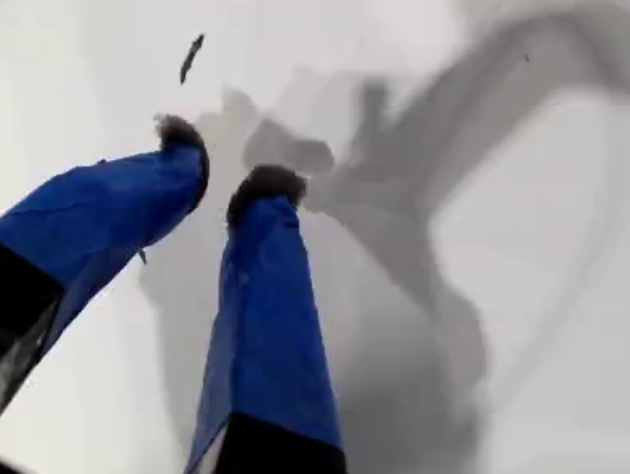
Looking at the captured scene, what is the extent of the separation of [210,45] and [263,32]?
1.5 centimetres

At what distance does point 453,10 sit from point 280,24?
3.8 centimetres

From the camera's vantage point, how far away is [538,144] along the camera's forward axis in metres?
0.15

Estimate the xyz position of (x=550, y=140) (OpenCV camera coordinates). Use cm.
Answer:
(4.3, -1.8, 15.0)

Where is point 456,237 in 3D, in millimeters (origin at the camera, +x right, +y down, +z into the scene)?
(28, 0, 162)

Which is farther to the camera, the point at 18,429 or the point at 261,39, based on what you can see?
the point at 18,429

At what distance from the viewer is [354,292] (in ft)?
0.57

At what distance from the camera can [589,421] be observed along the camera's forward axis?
15.8cm

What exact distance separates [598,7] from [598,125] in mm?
20

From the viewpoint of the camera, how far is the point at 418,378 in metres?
0.17

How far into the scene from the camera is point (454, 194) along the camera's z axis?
161 mm

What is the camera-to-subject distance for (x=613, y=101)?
0.474 feet

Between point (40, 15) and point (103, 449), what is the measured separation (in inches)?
4.95

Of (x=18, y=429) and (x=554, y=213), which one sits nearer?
(x=554, y=213)

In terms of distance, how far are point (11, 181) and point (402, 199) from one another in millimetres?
119

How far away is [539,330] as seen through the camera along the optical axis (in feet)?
0.52

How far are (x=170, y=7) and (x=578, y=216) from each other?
0.333 ft

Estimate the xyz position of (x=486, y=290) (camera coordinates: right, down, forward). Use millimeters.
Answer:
(34, 11, 162)

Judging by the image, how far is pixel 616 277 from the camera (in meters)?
0.15

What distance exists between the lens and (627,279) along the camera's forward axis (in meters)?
0.15

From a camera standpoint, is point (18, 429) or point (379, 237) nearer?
point (379, 237)
